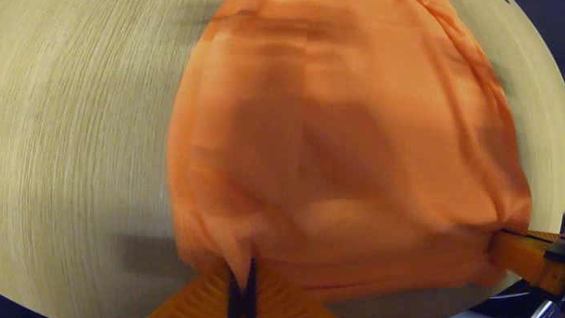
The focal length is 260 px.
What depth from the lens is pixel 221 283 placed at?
108 mm

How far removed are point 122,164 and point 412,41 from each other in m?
0.264

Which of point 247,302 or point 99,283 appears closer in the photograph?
point 247,302

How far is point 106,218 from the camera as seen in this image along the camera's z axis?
132 mm

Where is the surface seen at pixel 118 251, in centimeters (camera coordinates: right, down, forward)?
(-10.1, 6.8, 13.0)

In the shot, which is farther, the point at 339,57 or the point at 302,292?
the point at 339,57

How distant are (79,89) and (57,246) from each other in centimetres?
13.4

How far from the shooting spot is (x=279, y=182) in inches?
5.66

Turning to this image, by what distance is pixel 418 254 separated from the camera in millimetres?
153

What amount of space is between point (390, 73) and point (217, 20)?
139 millimetres

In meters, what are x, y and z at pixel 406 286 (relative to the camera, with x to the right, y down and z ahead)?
(0.095, 0.103, 0.151)

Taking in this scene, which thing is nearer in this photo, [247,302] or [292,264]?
[247,302]

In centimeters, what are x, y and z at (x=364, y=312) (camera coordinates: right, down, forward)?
(6.3, 12.1, 14.6)

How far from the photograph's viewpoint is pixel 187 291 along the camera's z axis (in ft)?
0.315

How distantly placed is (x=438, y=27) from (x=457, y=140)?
5.81 inches

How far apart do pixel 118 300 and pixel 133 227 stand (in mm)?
64

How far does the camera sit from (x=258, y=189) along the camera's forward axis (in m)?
0.140

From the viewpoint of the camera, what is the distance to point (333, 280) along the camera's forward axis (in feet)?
0.467

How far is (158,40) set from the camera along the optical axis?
0.160 m

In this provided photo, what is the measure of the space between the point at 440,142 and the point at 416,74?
0.216 ft

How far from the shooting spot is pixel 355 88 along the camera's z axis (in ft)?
0.551
